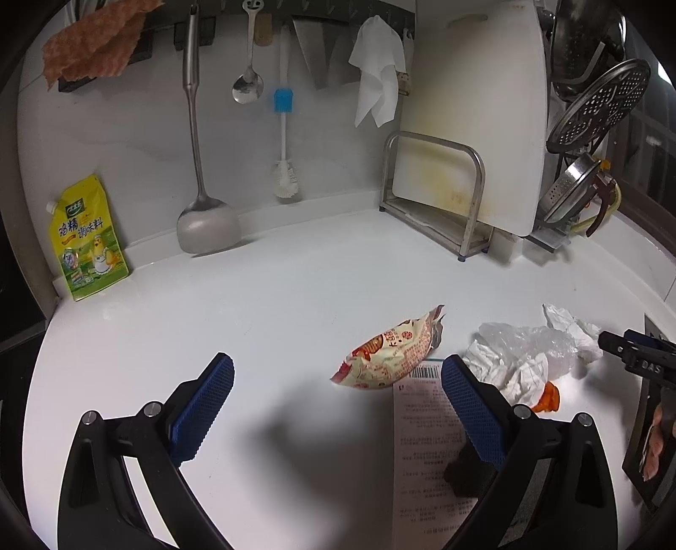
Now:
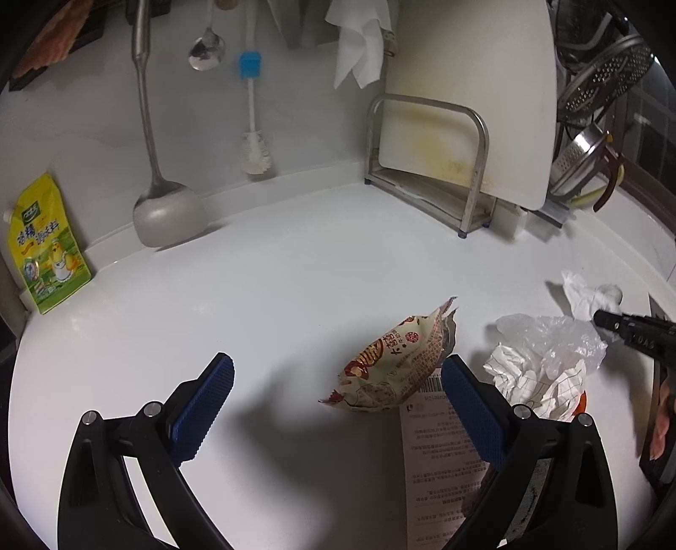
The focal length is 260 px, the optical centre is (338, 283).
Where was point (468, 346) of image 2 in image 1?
[457, 346]
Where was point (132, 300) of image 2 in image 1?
[172, 295]
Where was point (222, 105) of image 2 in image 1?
[258, 135]
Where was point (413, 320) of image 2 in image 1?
[409, 322]
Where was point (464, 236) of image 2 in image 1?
[463, 259]
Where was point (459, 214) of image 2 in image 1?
[459, 240]
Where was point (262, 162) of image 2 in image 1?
[291, 187]
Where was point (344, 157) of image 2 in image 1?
[362, 186]
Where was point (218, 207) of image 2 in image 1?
[250, 224]
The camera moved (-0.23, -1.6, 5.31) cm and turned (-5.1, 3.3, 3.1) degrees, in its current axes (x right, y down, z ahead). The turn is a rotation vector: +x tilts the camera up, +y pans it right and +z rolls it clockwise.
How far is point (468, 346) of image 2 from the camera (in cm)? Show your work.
Same point in image 1: (457, 346)
Lens distortion: too large to triangulate
Depth by eye ~ 19.2 cm
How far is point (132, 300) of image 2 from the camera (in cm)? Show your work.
Same point in image 1: (172, 295)
Lens distortion: too large to triangulate
Depth by eye ~ 22.3 cm
